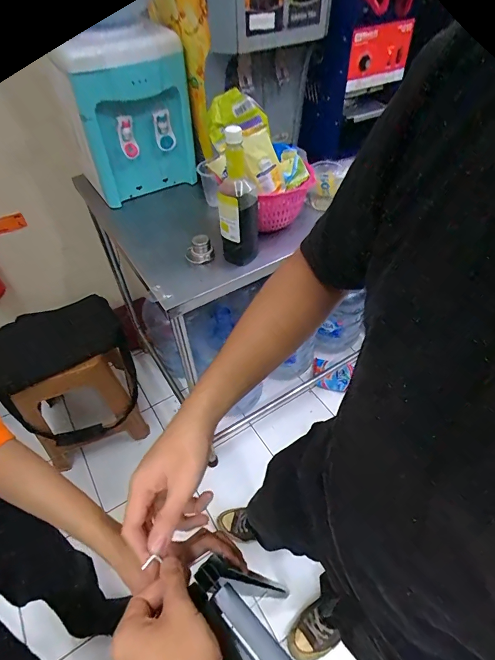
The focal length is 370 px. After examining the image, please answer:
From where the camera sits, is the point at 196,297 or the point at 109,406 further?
the point at 109,406

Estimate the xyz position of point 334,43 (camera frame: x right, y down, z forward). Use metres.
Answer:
(0.191, -0.631, 0.820)

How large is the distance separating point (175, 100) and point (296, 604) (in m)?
1.338

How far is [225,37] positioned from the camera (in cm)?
72.7

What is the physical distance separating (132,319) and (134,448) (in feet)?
1.575

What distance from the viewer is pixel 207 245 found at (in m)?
0.799

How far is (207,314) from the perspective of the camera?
1.144 m

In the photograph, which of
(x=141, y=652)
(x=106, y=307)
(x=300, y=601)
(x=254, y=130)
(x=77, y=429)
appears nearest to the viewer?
(x=141, y=652)

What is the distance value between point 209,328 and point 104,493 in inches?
26.66

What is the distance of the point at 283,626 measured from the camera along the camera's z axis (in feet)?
3.246

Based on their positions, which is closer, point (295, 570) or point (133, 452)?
point (295, 570)

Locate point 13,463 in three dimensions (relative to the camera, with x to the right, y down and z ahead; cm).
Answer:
(-27.3, 15.6, 43.4)

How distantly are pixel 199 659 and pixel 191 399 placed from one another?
0.710ft

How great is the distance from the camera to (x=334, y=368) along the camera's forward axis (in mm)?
1465

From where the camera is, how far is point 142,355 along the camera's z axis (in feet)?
4.679

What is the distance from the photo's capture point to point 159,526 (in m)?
0.345

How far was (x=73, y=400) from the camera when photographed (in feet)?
3.709

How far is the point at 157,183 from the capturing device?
985 mm

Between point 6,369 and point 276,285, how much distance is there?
1.127 metres

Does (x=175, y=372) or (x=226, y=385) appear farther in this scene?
(x=175, y=372)

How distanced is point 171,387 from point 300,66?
3.737 ft

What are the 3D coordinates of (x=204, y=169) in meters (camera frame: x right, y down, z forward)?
(-0.105, -0.394, 0.914)

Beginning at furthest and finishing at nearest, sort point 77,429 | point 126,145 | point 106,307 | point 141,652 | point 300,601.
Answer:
point 106,307
point 77,429
point 300,601
point 126,145
point 141,652
